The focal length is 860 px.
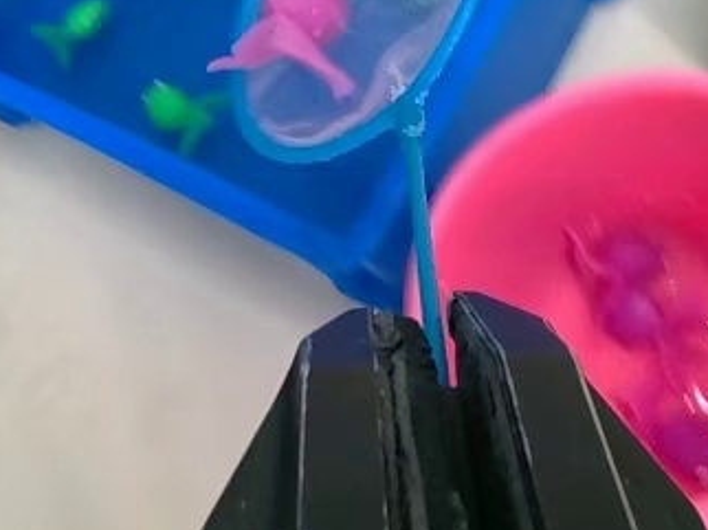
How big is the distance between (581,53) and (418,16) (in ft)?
0.532

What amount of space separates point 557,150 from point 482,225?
29 mm

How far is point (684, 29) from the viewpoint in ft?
1.009

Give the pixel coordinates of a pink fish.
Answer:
[297, 14]

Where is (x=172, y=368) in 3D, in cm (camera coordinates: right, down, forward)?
(-7.6, 4.3, 36.2)

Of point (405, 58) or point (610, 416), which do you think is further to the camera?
point (405, 58)

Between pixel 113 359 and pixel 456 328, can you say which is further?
pixel 113 359

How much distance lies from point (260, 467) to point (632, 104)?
183 mm

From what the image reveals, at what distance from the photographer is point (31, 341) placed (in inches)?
15.76

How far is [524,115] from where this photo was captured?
222 mm

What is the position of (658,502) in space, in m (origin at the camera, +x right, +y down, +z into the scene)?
(0.023, 0.018, 0.062)

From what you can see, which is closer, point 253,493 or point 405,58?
point 253,493

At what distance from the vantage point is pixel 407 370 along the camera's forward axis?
78mm

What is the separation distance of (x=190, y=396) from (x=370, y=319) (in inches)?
11.14

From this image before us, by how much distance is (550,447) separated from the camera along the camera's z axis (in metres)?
0.064

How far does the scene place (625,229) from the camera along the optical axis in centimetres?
26.1

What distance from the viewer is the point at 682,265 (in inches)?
10.23

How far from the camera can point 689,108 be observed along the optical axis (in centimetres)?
22.2
